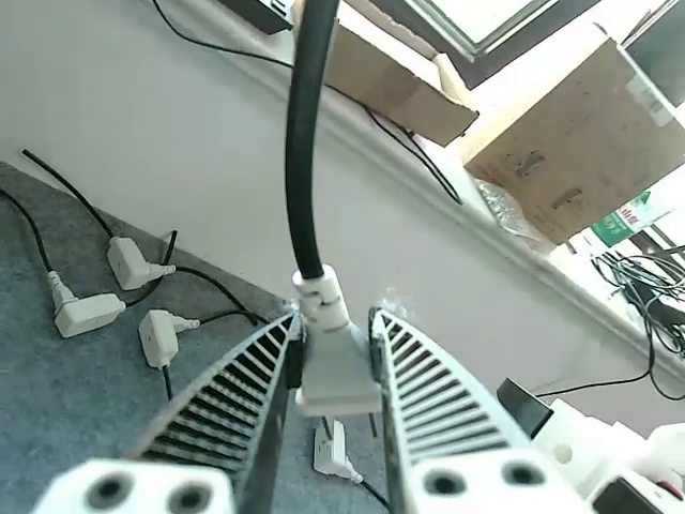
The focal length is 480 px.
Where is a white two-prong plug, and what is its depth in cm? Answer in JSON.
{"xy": [157, 329], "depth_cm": 45.9}
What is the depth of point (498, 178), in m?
0.565
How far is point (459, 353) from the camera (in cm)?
70.6
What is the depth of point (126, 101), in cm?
46.3
